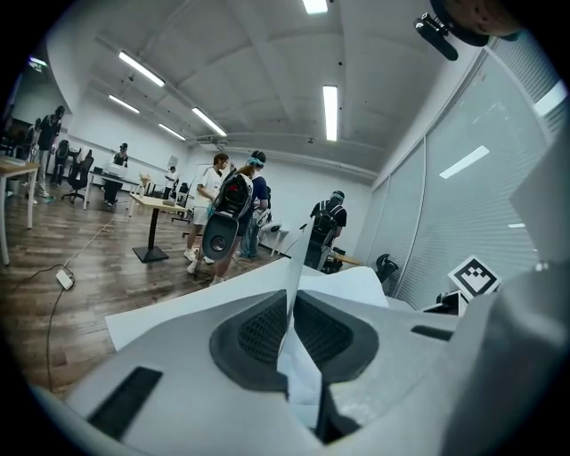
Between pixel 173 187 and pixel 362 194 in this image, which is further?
pixel 173 187

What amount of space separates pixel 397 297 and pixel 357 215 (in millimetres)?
2565

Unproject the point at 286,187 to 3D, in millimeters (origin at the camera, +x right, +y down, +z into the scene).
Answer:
(-16, -1108, 3796)

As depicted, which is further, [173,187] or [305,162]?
[173,187]

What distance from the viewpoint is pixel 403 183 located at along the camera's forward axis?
1.349 m

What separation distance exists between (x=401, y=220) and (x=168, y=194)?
254.12 inches

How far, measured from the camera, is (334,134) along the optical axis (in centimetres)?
217.0

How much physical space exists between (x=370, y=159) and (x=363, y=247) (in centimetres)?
227.5

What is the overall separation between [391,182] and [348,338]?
2.549 meters

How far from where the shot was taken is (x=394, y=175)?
1.732 m

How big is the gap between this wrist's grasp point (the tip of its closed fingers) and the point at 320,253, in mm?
1446

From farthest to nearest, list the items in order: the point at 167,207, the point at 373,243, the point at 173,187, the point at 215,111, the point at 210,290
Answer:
the point at 173,187 → the point at 215,111 → the point at 373,243 → the point at 167,207 → the point at 210,290

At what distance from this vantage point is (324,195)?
3.433 meters

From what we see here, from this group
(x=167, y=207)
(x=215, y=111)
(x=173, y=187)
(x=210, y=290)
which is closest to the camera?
(x=210, y=290)

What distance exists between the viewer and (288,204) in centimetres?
370.9

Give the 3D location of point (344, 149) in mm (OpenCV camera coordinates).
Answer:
(1526, -2043, 3140)

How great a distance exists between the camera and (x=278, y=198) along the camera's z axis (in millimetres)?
3834

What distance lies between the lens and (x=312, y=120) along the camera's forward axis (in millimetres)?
2805

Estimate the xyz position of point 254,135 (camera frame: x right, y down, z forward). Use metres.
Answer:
(-1.072, -2.962, 3.876)

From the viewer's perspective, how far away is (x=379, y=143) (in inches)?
100.41

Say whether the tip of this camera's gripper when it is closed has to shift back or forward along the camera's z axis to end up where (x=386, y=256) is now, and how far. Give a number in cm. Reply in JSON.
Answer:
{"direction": "forward", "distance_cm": 92.4}

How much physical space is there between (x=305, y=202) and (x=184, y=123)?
543.3 centimetres

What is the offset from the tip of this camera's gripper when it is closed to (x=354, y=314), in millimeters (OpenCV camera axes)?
(30, -3, -47)

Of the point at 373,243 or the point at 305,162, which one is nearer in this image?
the point at 373,243

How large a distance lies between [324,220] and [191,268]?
1743 mm

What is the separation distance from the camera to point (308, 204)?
11.589 feet

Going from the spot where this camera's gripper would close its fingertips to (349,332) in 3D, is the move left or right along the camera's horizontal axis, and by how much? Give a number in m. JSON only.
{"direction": "right", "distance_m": 0.026}
